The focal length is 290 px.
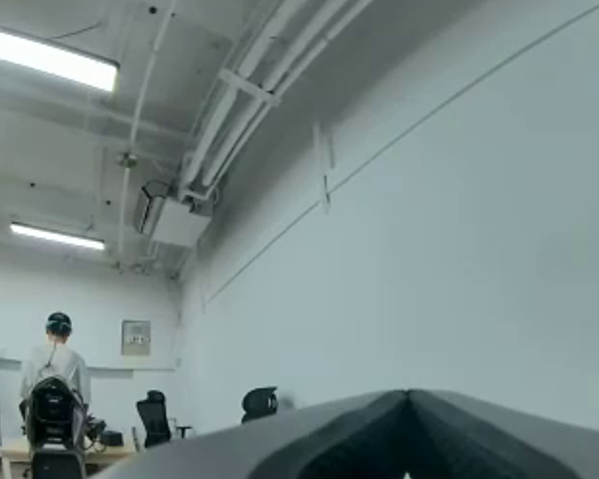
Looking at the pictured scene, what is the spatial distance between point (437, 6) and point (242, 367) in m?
2.762

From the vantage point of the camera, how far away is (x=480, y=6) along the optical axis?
3.119 feet

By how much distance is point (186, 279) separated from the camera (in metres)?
4.391

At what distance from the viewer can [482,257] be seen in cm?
78.8

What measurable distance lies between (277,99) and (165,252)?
3.294m

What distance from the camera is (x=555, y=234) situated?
593mm

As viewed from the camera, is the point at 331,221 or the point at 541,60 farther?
the point at 331,221

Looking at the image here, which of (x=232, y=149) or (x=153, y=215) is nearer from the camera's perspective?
(x=232, y=149)

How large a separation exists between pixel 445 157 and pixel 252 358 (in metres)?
1.899

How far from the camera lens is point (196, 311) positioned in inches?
145.90

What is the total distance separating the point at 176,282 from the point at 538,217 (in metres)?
4.980

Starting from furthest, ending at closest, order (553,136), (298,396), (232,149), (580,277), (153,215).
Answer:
1. (153,215)
2. (232,149)
3. (298,396)
4. (553,136)
5. (580,277)

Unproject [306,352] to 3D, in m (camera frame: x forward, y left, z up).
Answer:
(1.557, -0.015, -0.613)

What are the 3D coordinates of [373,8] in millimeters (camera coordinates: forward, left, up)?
(1708, -397, 1625)

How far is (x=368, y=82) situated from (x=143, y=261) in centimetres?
419.5

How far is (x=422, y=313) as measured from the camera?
95.7 cm

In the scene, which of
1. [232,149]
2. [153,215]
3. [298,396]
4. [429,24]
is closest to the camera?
[429,24]

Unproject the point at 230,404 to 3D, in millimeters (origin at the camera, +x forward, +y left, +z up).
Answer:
(2459, 673, -1424)

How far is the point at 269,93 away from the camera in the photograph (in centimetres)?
168.3

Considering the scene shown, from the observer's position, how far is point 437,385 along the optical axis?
33.19 inches

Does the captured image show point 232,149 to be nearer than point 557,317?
No

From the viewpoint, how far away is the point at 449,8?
1117 millimetres

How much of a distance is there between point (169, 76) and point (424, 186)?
95.22 inches
